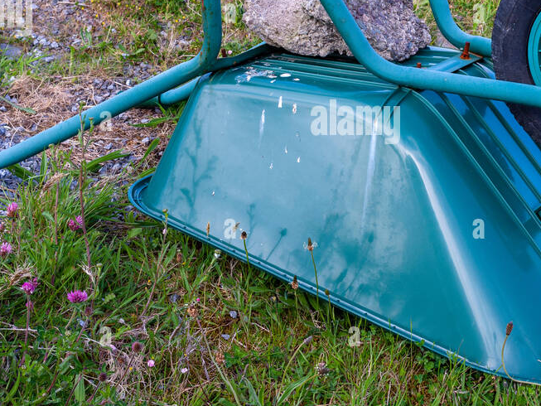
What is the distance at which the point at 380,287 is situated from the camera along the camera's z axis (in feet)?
7.64

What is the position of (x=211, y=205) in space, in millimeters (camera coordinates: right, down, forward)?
(-189, 5, 2683)

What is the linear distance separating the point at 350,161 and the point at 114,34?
7.94 ft

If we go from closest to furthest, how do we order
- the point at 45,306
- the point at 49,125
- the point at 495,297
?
the point at 495,297 → the point at 45,306 → the point at 49,125

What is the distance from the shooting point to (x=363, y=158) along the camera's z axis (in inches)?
91.0

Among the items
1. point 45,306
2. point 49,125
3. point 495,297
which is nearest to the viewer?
point 495,297

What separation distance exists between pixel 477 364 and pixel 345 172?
66 cm

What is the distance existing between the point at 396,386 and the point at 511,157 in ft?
2.51

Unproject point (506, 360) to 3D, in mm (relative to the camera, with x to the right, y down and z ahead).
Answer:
(641, 429, 2165)

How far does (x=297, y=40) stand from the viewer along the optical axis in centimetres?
268

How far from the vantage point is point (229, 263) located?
2842 mm

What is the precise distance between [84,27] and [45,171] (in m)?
1.59

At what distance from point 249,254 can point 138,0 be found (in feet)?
7.85

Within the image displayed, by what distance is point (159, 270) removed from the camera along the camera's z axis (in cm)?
277

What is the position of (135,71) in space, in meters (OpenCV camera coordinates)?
(-0.68, -0.67, 4.16)

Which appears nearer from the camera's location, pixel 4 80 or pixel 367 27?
pixel 367 27

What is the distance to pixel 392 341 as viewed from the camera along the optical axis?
2439mm

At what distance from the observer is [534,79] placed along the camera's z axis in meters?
2.17

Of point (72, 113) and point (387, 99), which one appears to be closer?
point (387, 99)

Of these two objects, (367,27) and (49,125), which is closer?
(367,27)

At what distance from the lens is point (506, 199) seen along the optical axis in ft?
7.52

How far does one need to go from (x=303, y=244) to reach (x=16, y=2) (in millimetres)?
2912

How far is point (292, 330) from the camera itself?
8.40 ft
